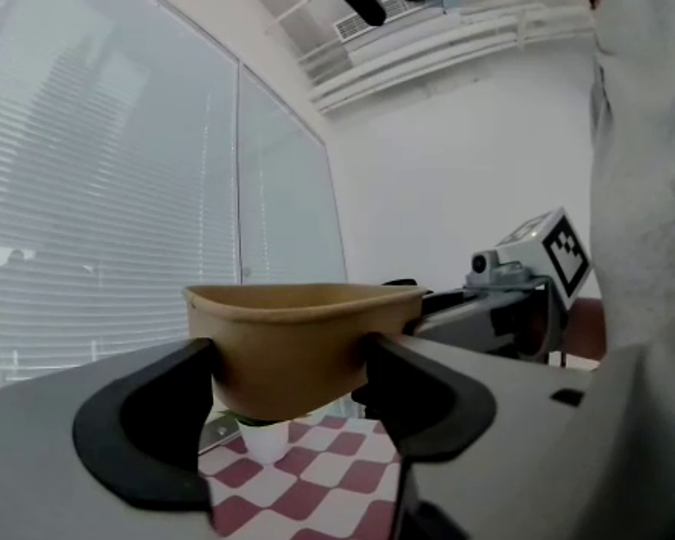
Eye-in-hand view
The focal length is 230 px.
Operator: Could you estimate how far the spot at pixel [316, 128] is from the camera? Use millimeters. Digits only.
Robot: 1671
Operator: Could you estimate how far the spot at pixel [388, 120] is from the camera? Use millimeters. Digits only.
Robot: 1833
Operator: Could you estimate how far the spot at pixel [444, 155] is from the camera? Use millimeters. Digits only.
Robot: 1689
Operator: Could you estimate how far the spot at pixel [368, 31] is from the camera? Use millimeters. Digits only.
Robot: 1167
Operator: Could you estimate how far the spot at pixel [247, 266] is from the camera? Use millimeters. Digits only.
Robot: 840
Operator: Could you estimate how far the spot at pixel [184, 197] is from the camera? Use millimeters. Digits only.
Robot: 605
